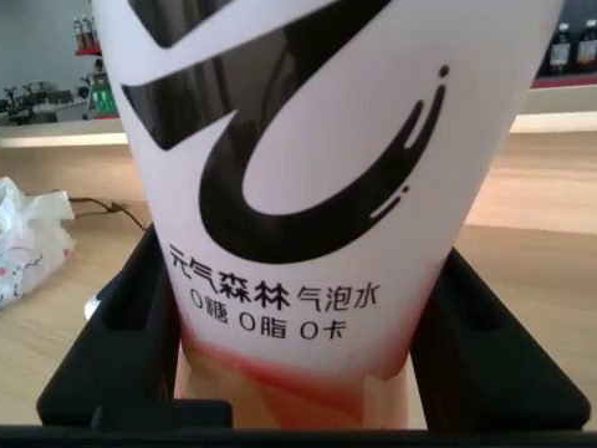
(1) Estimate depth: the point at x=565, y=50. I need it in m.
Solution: 1.699 meters.
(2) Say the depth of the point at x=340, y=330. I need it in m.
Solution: 0.076 meters.
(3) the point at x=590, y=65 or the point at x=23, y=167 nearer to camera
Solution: The point at x=23, y=167.
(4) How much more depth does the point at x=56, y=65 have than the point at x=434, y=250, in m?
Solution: 4.142 meters.
